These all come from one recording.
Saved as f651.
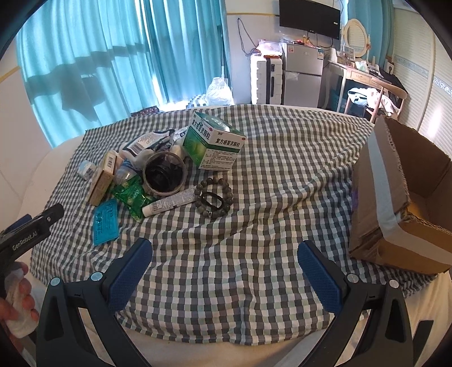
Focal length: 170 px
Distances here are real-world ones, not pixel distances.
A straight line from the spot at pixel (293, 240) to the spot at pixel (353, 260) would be 111 millimetres long.
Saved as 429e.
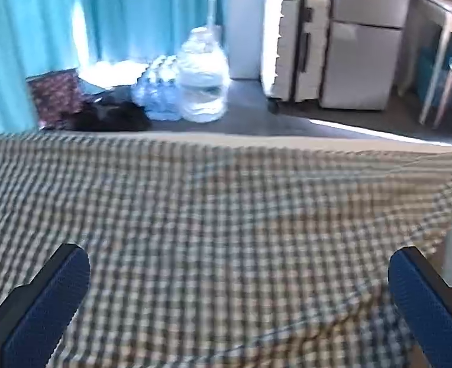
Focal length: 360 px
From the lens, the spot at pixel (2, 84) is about 1261 millimetres away.
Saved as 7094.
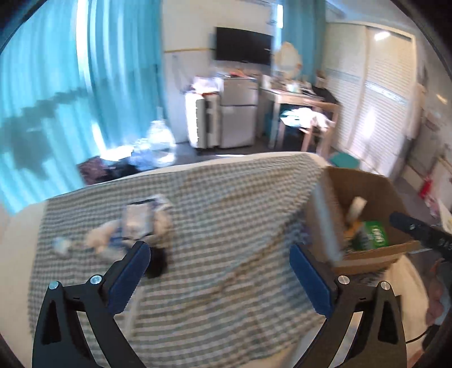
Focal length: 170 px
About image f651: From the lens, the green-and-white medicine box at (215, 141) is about 254 millimetres away.
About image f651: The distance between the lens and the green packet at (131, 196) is 289 millimetres.
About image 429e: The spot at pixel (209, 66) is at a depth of 1618 millimetres.
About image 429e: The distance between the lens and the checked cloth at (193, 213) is 532 millimetres.
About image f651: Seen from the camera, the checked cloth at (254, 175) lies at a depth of 327 millimetres.
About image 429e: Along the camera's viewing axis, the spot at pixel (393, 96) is 2049 millimetres out.
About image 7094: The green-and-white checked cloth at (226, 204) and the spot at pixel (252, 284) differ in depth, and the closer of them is the spot at pixel (252, 284).
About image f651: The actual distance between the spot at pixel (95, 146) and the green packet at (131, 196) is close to 360 millimetres.
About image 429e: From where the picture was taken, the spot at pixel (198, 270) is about 460 millimetres away.
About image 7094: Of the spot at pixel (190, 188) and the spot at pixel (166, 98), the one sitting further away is the spot at pixel (166, 98).
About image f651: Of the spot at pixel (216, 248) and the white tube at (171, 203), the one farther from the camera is the white tube at (171, 203).
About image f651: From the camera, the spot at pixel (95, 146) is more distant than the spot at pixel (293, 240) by 220 millimetres.
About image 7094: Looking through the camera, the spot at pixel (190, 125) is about 1758 millimetres away.
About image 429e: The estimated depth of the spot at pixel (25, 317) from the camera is 73 millimetres.
